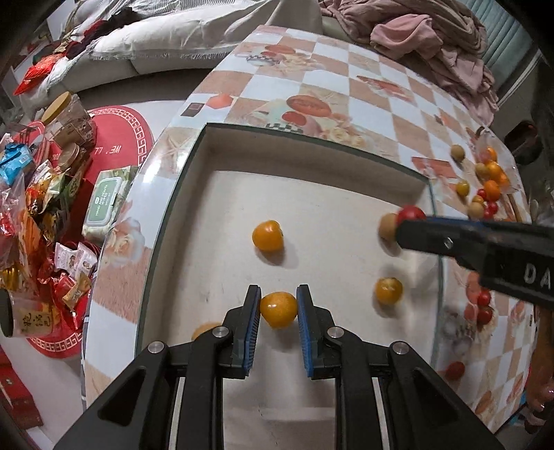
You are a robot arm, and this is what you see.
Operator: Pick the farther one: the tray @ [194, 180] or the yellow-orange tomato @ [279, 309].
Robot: I think the tray.
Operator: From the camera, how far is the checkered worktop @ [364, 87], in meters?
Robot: Estimated at 0.248 m.
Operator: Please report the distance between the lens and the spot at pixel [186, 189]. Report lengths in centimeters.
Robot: That's 14.5 cm.
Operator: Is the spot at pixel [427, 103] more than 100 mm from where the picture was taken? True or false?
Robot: True.
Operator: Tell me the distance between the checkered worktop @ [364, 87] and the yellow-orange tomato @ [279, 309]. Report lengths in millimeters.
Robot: Roughly 327 mm in a straight line.
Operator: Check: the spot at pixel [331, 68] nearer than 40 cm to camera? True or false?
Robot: True.
